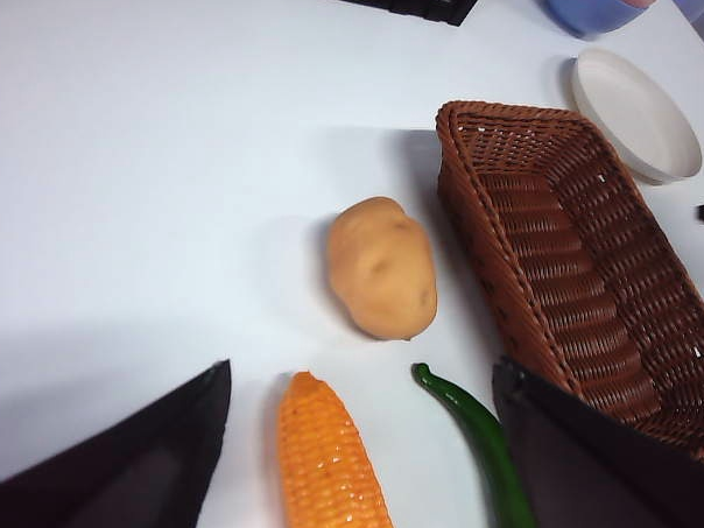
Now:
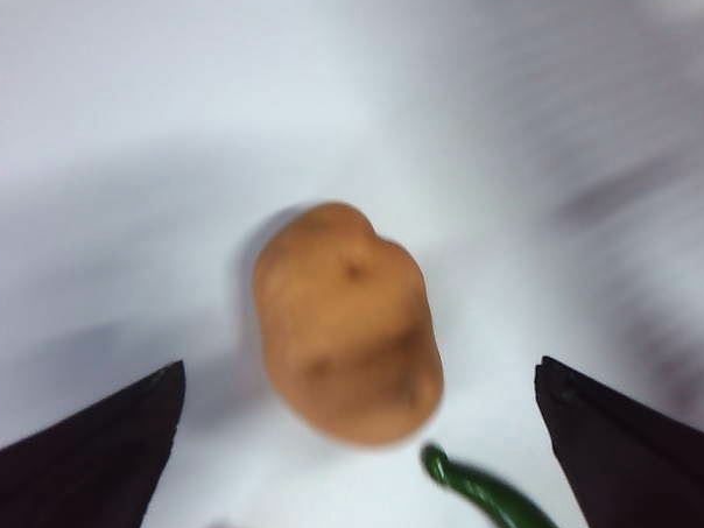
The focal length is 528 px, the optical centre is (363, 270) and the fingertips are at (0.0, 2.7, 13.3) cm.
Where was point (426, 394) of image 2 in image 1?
[431, 301]
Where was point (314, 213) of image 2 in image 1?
[374, 198]
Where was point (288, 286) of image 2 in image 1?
[361, 225]
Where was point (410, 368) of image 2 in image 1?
[425, 283]
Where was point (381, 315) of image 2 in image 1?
[413, 248]
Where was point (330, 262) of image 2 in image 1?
[386, 218]
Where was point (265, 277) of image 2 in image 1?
[344, 224]
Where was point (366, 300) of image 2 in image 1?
[405, 239]
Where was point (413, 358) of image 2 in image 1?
[427, 277]
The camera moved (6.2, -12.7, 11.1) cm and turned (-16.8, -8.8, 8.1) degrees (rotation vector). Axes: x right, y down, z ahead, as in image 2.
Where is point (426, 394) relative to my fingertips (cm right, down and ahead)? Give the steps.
Match in image 1: (431, 301)
Lens distortion: small
Corrected for the turn = (431, 301) rotated by (16.8, 8.8, -8.1) degrees = (512, 126)
Shift in y = 126 − 394 = -268 px
Pixels from centre = 126 − 270 = -144 px
Depth = (focal length × move down − pixels from centre × move ahead) / shift = (528 × (-12.7) − (-144) × 11.1) / (-268) = (-6705.6 − (-1598.4)) / (-268) = -5107.2 / (-268) = 19.1 cm
Right of the camera = (x − centre x) × depth / focal length = (426 − 363) × 19.1 / 528 = 2.3 cm
Down from the camera = (y − centre y) × depth / focal length = (394 − 270) × 19.1 / 528 = 4.5 cm
Offset = (right, down, depth) − fingertips = (2.3, 4.5, 19.1) − (0.0, 2.7, 13.3) = (2.3, 1.8, 5.8) cm
Would closing now pinch that exact spot? no
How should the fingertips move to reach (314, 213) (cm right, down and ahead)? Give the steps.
Match in image 1: (374, 198)
Lens distortion: small
Corrected for the turn = (374, 198) rotated by (16.8, 8.8, -8.1) degrees = (438, 19)
Shift in y = 19 − 213 = -194 px
Pixels from centre = 19 − 270 = -251 px
Depth = (focal length × move down − pixels from centre × move ahead) / shift = (528 × (-12.7) − (-251) × 11.1) / (-194) = (-6705.6 − (-2786.1)) / (-194) = -3919.5 / (-194) = 20.2 cm
Right of the camera = (x − centre x) × depth / focal length = (314 − 363) × 20.2 / 528 = -1.9 cm
Down from the camera = (y − centre y) × depth / focal length = (213 − 270) × 20.2 / 528 = -2.2 cm
Offset = (right, down, depth) − fingertips = (-1.9, -2.2, 20.2) − (0.0, 2.7, 13.3) = (-1.9, -4.9, 6.9) cm
Would closing now pinch that exact spot? no
